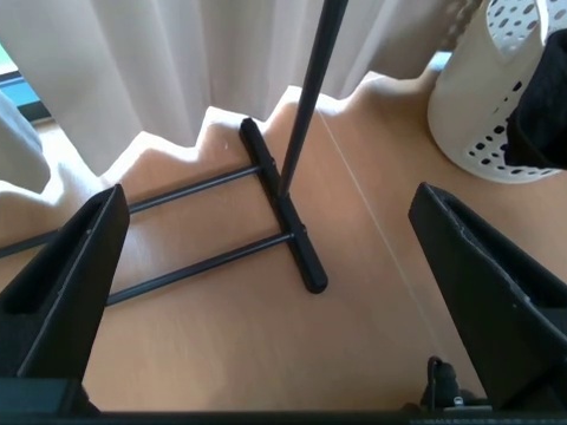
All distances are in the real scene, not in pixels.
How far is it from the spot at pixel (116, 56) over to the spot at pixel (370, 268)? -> 60.5 cm.
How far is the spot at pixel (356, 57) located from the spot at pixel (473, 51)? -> 20.6 cm.
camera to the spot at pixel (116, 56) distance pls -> 59.5 cm.
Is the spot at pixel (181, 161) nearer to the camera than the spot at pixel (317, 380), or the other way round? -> The spot at pixel (317, 380).
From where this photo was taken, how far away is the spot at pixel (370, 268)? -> 79.7 cm.
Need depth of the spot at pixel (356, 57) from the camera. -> 79.5 cm.
